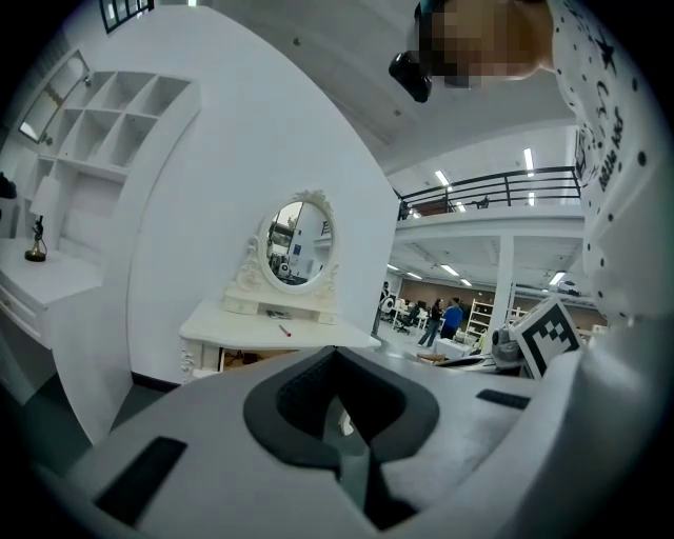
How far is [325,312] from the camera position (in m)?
1.012

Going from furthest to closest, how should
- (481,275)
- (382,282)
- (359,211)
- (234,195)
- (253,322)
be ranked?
1. (481,275)
2. (382,282)
3. (359,211)
4. (234,195)
5. (253,322)

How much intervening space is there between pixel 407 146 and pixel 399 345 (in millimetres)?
5927

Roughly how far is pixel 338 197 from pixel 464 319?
7565mm

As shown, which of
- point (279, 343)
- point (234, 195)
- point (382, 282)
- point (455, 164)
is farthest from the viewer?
point (455, 164)

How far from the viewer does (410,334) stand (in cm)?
526.5

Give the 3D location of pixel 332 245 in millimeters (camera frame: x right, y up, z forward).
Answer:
(-32, 179, 1147)

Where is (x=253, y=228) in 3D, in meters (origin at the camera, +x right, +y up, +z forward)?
(-0.501, 0.249, 0.878)

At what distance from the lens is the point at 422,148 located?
3.676 m

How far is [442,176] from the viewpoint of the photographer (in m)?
4.399

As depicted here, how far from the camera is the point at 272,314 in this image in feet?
2.916

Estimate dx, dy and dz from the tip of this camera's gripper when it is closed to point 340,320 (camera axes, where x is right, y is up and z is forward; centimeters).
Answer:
(2.1, -31.0, 100.9)

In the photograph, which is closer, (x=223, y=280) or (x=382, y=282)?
(x=223, y=280)

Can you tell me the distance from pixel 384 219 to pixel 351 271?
0.639m

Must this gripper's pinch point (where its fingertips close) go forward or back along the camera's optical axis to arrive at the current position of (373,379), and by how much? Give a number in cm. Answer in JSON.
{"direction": "back", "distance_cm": 4.0}

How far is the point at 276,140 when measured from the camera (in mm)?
867

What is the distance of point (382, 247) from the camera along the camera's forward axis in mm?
1483

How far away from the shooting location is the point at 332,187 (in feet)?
3.699

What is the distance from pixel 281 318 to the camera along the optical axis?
2.861 ft

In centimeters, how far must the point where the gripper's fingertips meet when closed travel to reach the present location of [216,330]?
63.7

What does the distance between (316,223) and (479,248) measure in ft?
13.341

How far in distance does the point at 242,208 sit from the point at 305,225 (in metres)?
0.419

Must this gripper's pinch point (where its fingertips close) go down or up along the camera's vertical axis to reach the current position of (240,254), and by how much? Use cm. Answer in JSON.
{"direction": "up", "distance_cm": 14.9}

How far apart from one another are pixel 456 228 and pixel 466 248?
1.057 meters

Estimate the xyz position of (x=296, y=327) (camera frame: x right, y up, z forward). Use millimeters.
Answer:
(-213, -306, 804)

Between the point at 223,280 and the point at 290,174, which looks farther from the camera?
the point at 290,174

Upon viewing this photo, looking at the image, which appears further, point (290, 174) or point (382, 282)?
point (382, 282)
